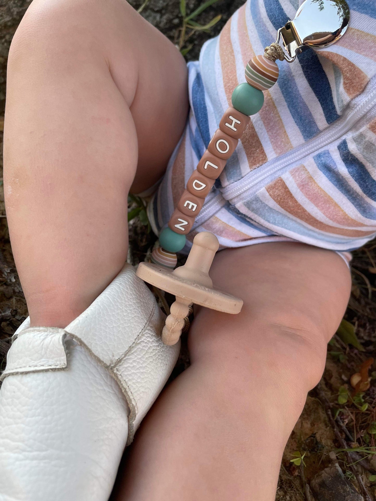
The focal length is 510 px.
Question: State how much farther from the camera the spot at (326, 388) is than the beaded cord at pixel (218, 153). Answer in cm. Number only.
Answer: 9.6

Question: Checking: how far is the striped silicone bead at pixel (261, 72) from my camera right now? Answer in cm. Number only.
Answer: 23.1

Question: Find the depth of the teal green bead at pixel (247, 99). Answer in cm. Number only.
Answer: 23.4

